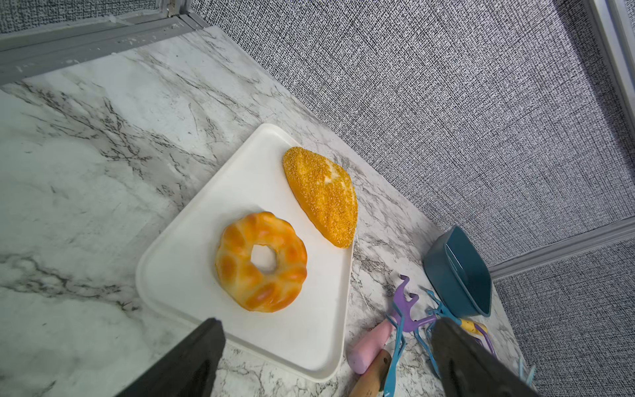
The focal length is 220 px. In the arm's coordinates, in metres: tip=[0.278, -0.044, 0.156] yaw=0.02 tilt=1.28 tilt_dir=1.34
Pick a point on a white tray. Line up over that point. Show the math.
White tray: at (296, 336)
Going straight down, the gripper lands at: (209, 366)
Error right in the image ≈ 0.081 m
Error up in the image ≈ 0.030 m
Image right, in the arm's axes = (cos(yaw), sin(yaw)) = (cos(0.02), sin(0.02)) = (1.000, 0.020)
Image up, in the arm's axes = (-sin(yaw), cos(yaw)) = (-0.020, 1.000)
Move = error right · image right + error up · image up = 0.081 · (1.000, 0.020) + 0.030 · (-0.020, 1.000) = (0.080, 0.032) m
Goal = tip + move = (0.278, -0.044) + (0.080, 0.032) = (0.358, -0.012) m
Length of the move = √(0.080² + 0.032²) = 0.086 m
Lined up to begin with (within 0.02 m)? 0.086 ≥ 0.02, so no
